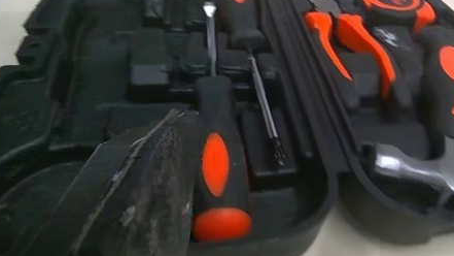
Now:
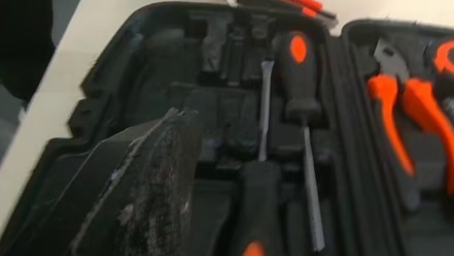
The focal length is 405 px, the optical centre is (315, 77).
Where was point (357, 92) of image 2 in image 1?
[296, 23]
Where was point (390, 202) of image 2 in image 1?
[333, 99]
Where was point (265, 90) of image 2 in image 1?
[209, 25]
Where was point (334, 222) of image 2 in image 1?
[285, 121]
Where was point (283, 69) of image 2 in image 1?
[225, 10]
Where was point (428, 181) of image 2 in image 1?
[365, 87]
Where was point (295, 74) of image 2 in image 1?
[237, 13]
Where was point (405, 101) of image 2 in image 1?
[339, 32]
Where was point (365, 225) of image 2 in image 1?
[313, 117]
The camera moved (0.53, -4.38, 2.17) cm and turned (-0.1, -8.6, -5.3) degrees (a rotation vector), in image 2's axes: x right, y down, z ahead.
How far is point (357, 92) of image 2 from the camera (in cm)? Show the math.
Same point in image 1: (296, 23)
Lens distortion: small
Without the rotation = (296, 23) rotated by (0.1, 8.6, 5.3) degrees = (362, 23)
Parallax in y = 23 - 92 = -69 px
Pixels from centre = 23 - 77 = -54 px
Depth = (focal length * move down - pixels from centre * move ahead) / parallax = (405 * (-4.38) - (-54) * 2.17) / (-69) = (-1773.9 - (-117.18)) / (-69) = -1656.72 / (-69) = 24.0 cm
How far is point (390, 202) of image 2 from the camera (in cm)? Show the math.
Same point in image 1: (333, 99)
Lens distortion: small
Without the rotation = (333, 99) rotated by (0.1, 8.6, 5.3) degrees = (393, 103)
Parallax in y = 103 - 202 = -99 px
Pixels from centre = 103 - 77 = 26 px
Depth = (focal length * move down - pixels from centre * move ahead) / parallax = (405 * (-4.38) - 26 * 2.17) / (-99) = (-1773.9 - 56.42) / (-99) = -1830.32 / (-99) = 18.5 cm
